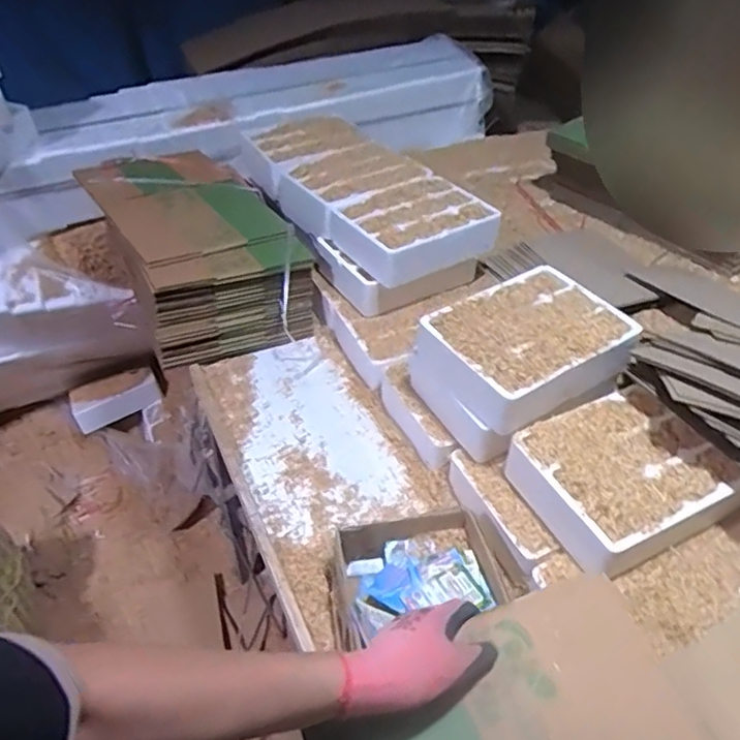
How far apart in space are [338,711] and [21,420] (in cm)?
163.5

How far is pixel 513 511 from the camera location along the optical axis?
773mm

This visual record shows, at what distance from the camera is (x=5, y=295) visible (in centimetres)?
136.1

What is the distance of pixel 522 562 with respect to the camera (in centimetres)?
72.9

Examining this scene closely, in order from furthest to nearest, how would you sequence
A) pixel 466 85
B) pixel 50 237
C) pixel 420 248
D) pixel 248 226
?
1. pixel 466 85
2. pixel 50 237
3. pixel 248 226
4. pixel 420 248

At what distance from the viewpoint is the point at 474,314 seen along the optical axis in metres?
0.834

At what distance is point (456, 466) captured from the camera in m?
0.850

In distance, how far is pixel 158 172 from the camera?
123.9cm

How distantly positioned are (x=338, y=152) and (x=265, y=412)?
1.903ft

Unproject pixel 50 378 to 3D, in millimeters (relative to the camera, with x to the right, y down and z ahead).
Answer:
(-859, 24, 1667)

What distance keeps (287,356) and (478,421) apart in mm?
432

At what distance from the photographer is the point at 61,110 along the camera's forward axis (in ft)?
4.465

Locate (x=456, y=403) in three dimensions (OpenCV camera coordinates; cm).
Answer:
(11.6, 4.5, 83.1)

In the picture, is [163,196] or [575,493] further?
[163,196]

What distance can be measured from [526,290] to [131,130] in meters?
0.994

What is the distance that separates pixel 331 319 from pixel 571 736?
75.2 cm

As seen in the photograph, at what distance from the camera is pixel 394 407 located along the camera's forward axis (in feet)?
3.121

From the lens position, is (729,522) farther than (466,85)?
No

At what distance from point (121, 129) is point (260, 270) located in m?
0.634

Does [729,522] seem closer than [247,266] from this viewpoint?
Yes

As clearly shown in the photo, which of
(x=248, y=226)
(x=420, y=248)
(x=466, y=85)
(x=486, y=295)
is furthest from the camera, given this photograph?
(x=466, y=85)

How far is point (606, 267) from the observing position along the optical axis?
1.155m

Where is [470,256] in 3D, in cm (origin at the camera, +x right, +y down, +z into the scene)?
(17.5, -19.7, 108.1)
